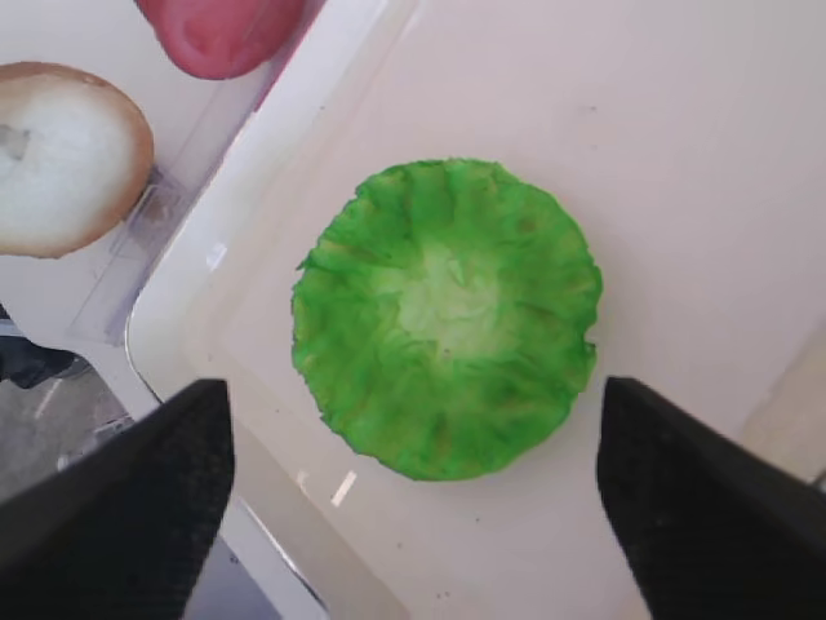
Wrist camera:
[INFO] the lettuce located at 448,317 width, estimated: 0.117 metres.
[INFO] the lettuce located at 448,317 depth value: 0.234 metres.
